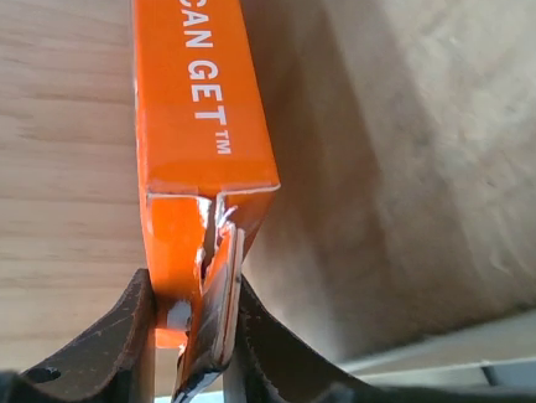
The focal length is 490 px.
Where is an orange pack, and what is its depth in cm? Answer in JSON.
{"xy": [208, 175], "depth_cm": 8.9}
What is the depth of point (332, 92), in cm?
13.4
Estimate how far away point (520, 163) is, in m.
0.078
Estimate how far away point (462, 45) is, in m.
0.090
